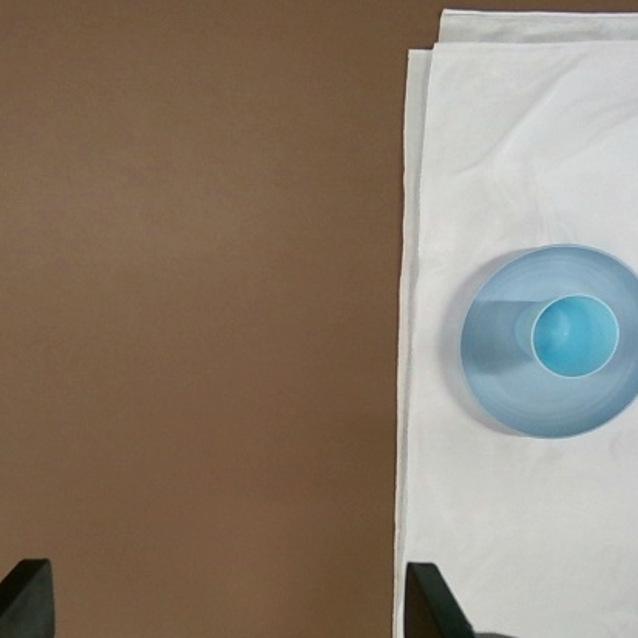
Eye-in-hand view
The blue plate at pixel (536, 402) has a width of 20.0 centimeters.
Edge to edge, the cup at pixel (567, 332) spans 9.8 centimeters.
In camera coordinates, the cup at pixel (567, 332) has a depth of 59.3 centimeters.
